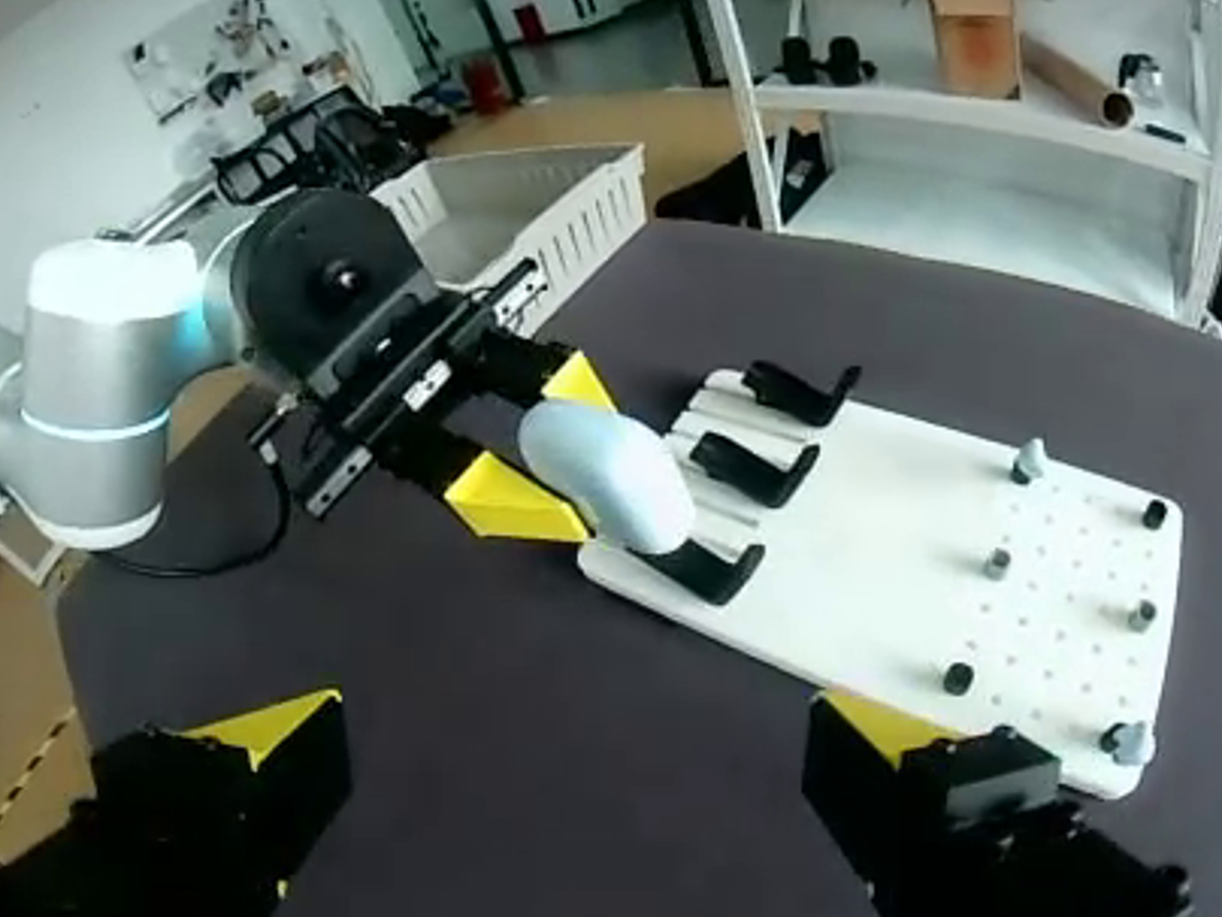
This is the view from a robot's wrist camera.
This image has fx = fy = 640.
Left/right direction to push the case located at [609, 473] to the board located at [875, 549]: right.
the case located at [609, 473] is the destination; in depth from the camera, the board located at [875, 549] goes closer
